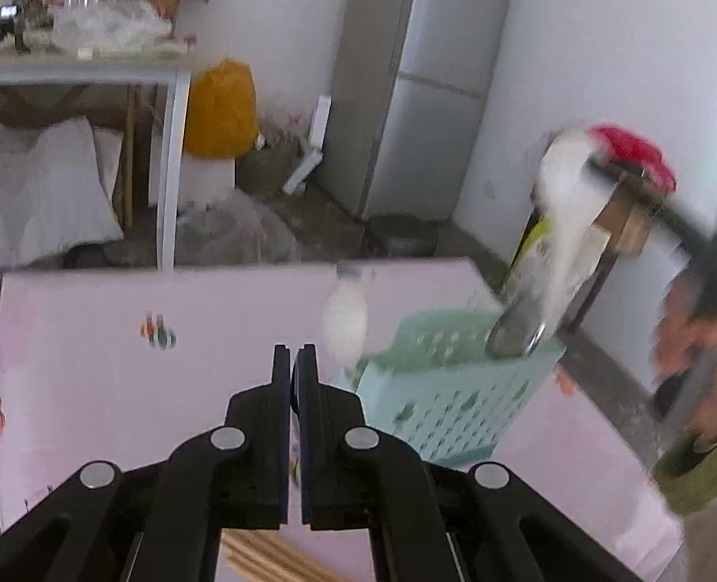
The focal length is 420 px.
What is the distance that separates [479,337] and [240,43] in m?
1.993

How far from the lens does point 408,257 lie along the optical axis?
5.173ft

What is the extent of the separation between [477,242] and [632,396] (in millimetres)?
1170

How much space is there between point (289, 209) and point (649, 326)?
5.703ft

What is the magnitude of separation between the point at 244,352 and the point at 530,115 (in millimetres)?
1910

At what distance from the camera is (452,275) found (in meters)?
0.711

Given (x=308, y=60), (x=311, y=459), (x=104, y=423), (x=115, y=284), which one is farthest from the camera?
(x=308, y=60)

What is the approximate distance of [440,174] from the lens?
206.8cm

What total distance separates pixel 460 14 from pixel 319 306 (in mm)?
1739

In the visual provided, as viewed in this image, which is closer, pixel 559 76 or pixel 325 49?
pixel 559 76

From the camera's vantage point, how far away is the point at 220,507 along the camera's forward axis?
67 mm

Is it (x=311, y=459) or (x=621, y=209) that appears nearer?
(x=311, y=459)

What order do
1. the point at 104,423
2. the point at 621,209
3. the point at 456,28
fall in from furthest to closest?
1. the point at 456,28
2. the point at 621,209
3. the point at 104,423

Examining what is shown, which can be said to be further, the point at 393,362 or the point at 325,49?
the point at 325,49

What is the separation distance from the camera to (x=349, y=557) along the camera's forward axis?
268 millimetres

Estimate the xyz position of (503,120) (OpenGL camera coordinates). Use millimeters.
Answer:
(778, 852, -1941)

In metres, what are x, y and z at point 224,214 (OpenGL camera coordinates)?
(-0.436, 0.250, -1.301)

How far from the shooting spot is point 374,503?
7.0 cm

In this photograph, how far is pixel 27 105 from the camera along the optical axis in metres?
1.187

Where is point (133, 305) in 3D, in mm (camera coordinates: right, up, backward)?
(-257, -20, -430)

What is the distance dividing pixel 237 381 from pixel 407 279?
0.347 m

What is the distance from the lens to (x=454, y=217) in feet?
7.628

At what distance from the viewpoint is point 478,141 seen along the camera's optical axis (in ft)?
6.905
